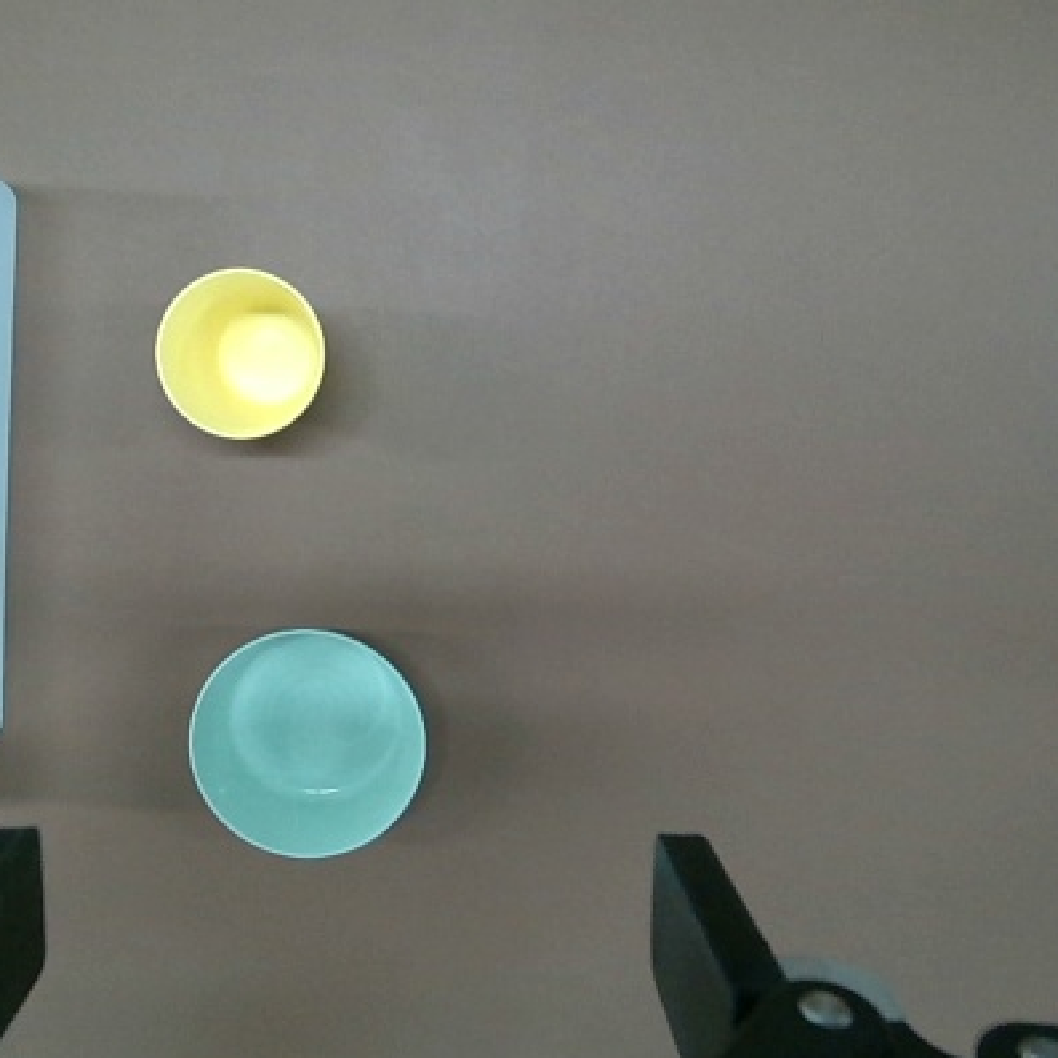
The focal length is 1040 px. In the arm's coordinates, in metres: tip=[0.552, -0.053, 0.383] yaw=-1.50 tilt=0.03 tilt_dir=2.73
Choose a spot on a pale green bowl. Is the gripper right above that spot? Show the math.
Pale green bowl: at (307, 720)
Where the gripper would land: (411, 490)
Error right in the image: about -0.060 m
Error up in the image: about -0.127 m
Image right, in the arm's axes = (cos(yaw), sin(yaw)) = (cos(-1.50), sin(-1.50)) = (0.071, -0.997)
Image up, in the arm's axes = (-sin(yaw), cos(yaw)) = (0.997, 0.071)
Move = error right * image right + error up * image up = -0.060 * (0.071, -0.997) + (-0.127) * (0.997, 0.071) = (-0.131, 0.051) m
New position = tip + move = (0.552, -0.053) + (-0.131, 0.051) = (0.421, -0.002) m
Distance to move = sqrt((-0.131)^2 + 0.051^2) = 0.141 m
Lined up (within 0.02 m)? 0.141 >= 0.02, so no
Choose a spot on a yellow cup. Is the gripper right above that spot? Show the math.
Yellow cup: at (241, 353)
Where the gripper would land: (411, 490)
Error right in the image: about -0.088 m
Error up in the image: about 0.075 m
Image right, in the arm's axes = (cos(yaw), sin(yaw)) = (cos(-1.50), sin(-1.50)) = (0.071, -0.997)
Image up, in the arm's axes = (-sin(yaw), cos(yaw)) = (0.997, 0.071)
Move = error right * image right + error up * image up = -0.088 * (0.071, -0.997) + 0.075 * (0.997, 0.071) = (0.069, 0.093) m
New position = tip + move = (0.552, -0.053) + (0.069, 0.093) = (0.621, 0.040) m
Distance to move = sqrt(0.069^2 + 0.093^2) = 0.116 m
Lined up (within 0.02 m)? 0.116 >= 0.02, so no
